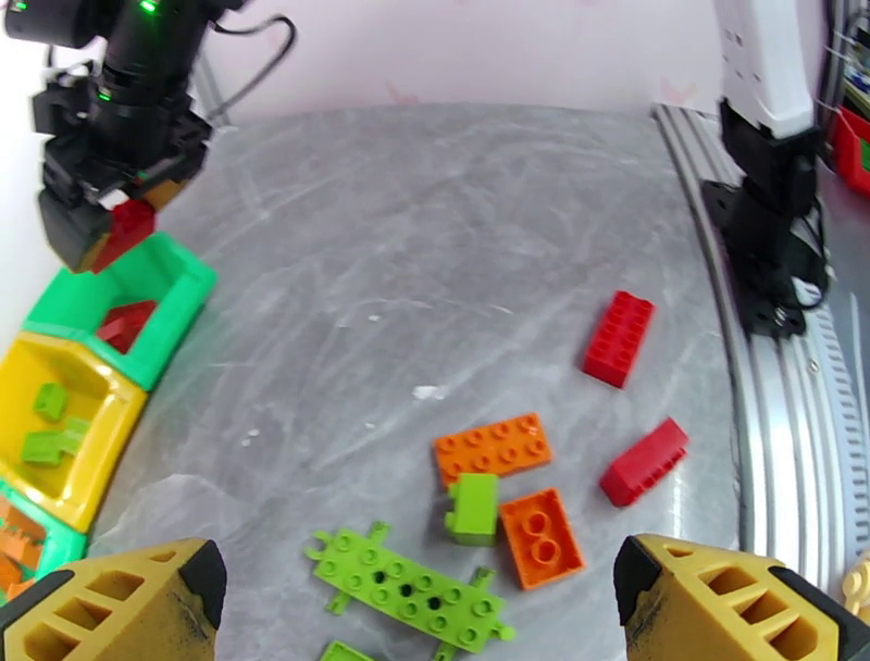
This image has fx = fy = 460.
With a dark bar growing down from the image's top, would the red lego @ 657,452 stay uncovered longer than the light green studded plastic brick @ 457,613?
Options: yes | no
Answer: no
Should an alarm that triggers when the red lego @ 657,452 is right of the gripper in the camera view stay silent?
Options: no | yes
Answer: no
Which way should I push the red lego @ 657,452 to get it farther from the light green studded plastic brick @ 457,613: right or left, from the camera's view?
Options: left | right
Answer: right
